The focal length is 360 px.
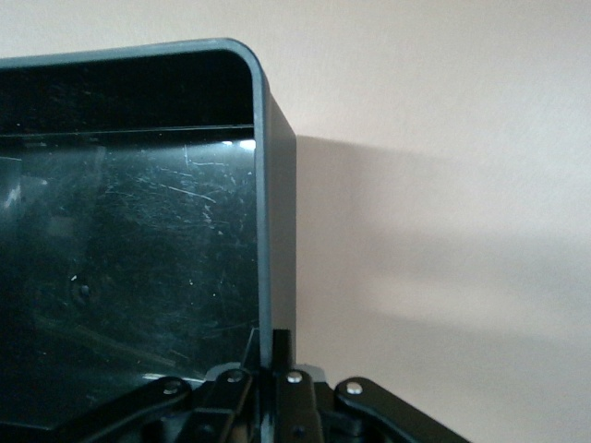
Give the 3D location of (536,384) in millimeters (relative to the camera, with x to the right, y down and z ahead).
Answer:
(160, 108, 236)

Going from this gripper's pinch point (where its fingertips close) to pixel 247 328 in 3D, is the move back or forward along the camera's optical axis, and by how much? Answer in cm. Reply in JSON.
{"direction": "forward", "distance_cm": 6.6}

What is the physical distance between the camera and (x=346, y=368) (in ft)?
0.84

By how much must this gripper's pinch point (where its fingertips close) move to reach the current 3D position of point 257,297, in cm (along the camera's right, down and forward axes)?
(-1.5, -1.2, 6.3)

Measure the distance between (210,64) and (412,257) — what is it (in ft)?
0.57

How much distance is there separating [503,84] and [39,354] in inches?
14.39

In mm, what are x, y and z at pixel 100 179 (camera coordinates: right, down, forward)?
(-131, -29, 235)

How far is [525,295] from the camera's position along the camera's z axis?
0.23 metres

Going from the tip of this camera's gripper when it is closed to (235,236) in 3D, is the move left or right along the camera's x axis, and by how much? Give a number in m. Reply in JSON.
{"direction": "left", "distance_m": 0.029}

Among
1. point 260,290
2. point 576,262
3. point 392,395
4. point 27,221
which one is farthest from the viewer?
point 27,221

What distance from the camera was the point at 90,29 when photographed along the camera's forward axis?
0.25 m

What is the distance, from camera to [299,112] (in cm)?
23.5

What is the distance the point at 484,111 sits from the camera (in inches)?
8.54

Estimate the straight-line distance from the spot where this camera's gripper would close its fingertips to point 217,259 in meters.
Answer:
0.08

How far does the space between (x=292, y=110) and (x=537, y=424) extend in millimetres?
268

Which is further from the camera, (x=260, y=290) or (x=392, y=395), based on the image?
(x=260, y=290)

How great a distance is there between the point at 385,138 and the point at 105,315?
0.738 ft

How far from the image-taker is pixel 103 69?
129mm

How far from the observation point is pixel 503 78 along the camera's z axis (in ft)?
0.70

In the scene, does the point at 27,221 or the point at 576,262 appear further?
the point at 27,221

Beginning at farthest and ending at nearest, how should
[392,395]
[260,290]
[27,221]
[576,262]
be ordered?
[27,221]
[576,262]
[260,290]
[392,395]

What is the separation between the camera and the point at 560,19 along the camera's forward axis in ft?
0.67

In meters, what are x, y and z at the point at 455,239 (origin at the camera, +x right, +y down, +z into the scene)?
(0.102, 0.011, 0.231)

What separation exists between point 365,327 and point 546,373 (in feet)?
0.40

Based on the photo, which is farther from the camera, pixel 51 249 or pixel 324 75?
pixel 51 249

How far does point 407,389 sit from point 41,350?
0.27m

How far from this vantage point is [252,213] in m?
0.22
